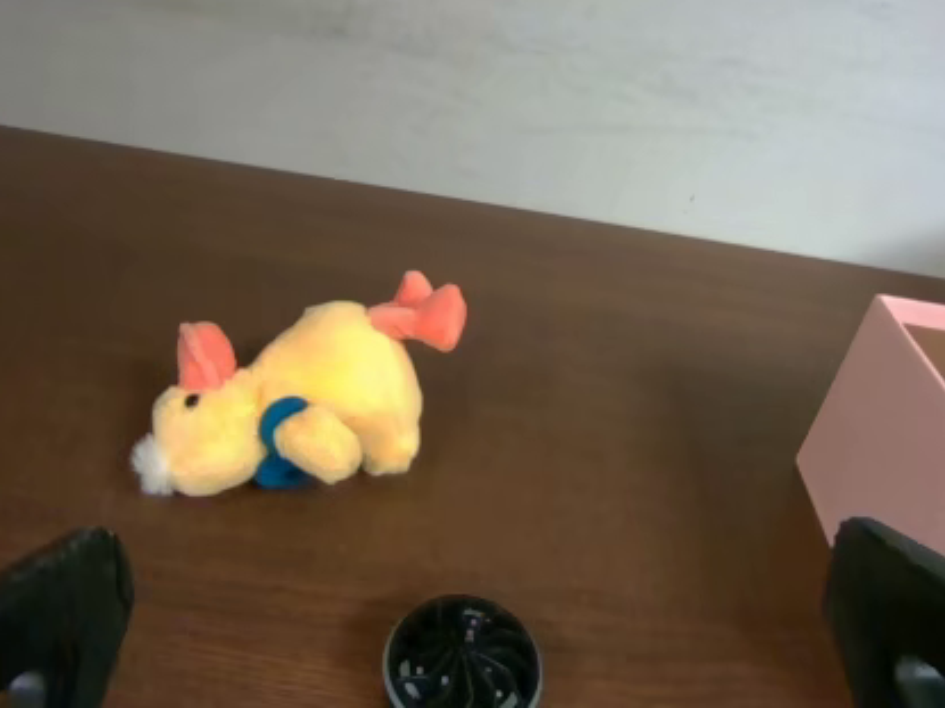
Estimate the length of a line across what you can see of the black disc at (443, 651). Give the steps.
Actual size: about 4.9 cm
Edge pixels: (385, 651), (536, 651)
Size in pixels = 536 - 385 = 151 px
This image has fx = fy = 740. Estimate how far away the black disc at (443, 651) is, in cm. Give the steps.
Distance from the camera = focal length * actual size / size in pixels = 740 * 4.9 / 151 = 24.0 cm
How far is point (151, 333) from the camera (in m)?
0.40
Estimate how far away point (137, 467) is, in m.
0.30
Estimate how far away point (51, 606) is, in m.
0.08
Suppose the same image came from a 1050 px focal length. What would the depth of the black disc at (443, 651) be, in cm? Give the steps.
Distance from the camera = focal length * actual size / size in pixels = 1050 * 4.9 / 151 = 34.1 cm
